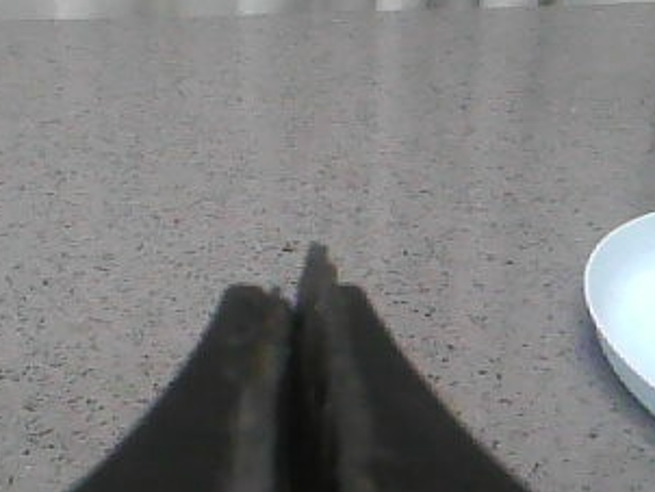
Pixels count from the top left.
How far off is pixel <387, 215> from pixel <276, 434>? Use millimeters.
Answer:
420 mm
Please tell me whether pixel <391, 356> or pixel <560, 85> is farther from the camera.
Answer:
Pixel <560, 85>
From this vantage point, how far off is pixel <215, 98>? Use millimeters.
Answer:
631 mm
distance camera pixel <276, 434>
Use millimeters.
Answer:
90 mm
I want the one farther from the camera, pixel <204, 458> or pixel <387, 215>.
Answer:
Pixel <387, 215>
